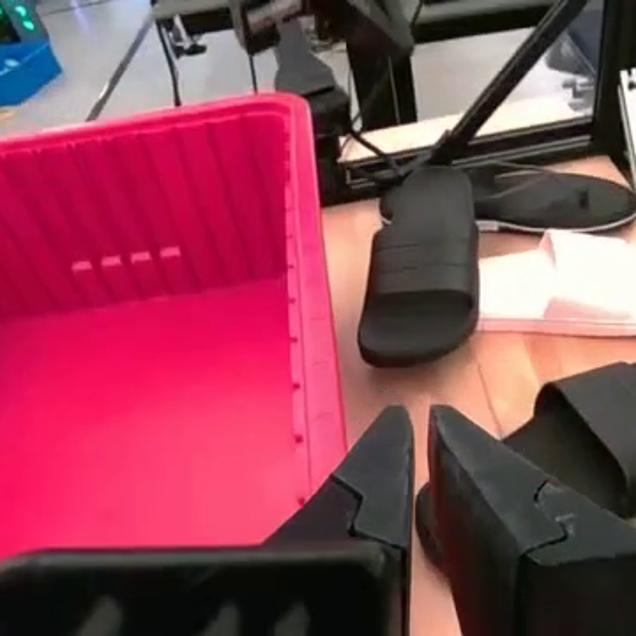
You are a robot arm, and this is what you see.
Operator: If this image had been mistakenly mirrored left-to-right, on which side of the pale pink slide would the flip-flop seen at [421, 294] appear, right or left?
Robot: right
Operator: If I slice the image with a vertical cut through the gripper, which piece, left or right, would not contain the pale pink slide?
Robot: left
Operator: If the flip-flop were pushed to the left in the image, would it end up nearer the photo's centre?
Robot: yes
